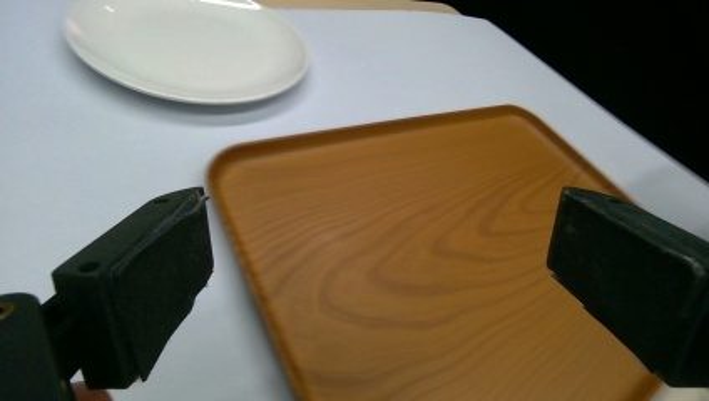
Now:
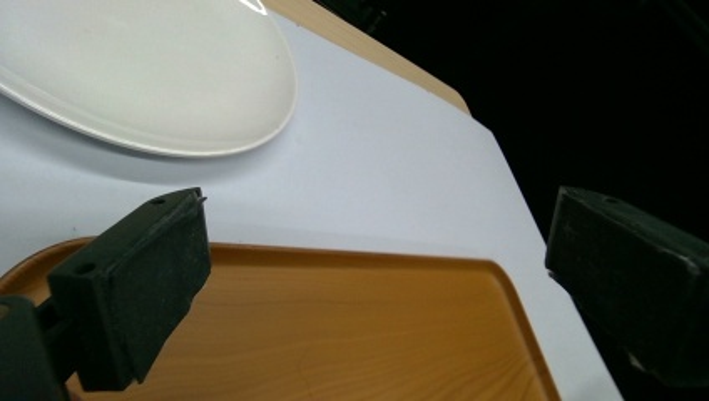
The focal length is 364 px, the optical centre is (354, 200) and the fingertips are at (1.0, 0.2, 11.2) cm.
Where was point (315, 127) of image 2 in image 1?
[329, 67]
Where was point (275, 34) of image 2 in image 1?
[274, 18]
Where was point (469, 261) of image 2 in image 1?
[486, 109]
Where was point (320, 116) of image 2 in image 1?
[330, 59]
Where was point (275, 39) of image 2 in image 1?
[275, 21]
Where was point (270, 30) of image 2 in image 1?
[269, 17]
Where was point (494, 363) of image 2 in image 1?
[534, 168]
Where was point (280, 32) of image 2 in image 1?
[277, 16]
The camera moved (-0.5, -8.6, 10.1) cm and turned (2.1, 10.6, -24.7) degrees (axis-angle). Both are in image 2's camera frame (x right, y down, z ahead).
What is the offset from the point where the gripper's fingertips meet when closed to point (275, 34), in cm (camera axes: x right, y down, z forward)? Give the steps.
Same point in image 1: (274, 18)
Lens distortion: small
Without the rotation = (274, 18) rotated by (-2.1, -10.6, 24.7) degrees = (289, -4)
Disparity in y = -4 − 34 = -38 px
Pixels from centre = -4 − 200 = -204 px
Depth = (focal length × move down − pixels from centre × move ahead) / disparity = (364 × (-8.6) − (-204) × 10.1) / (-38) = (-3130.4 − (-2060.4)) / (-38) = -1070 / (-38) = 28.2 cm
Right of the camera ≈ -6.2 cm
Down from the camera ≈ -13.0 cm
Offset = (right, down, depth) − fingertips = (-6.2, -13.0, 28.2) − (1.0, 0.2, 11.2) = (-7.2, -13.2, 17.0) cm
Would closing now pinch that exact spot? no
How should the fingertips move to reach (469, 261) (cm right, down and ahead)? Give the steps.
Same point in image 1: (486, 109)
Lens distortion: small
Without the rotation = (486, 109) rotated by (-2.1, -10.6, 24.7) degrees = (436, 173)
Disparity in y = 173 − 261 = -88 px
Pixels from centre = 173 − 200 = -27 px
Depth = (focal length × move down − pixels from centre × move ahead) / disparity = (364 × (-8.6) − (-27) × 10.1) / (-88) = (-3130.4 − (-272.7)) / (-88) = -2857.7 / (-88) = 32.5 cm
Right of the camera = (x − centre x) × depth / focal length = (469 − 354) × 32.5 / 364 = 10.3 cm
Down from the camera = (y − centre y) × depth / focal length = (261 − 200) × 32.5 / 364 = 5.4 cm
Offset = (right, down, depth) − fingertips = (10.3, 5.4, 32.5) − (1.0, 0.2, 11.2) = (9.3, 5.2, 21.3) cm
Would closing now pinch that exact spot? no
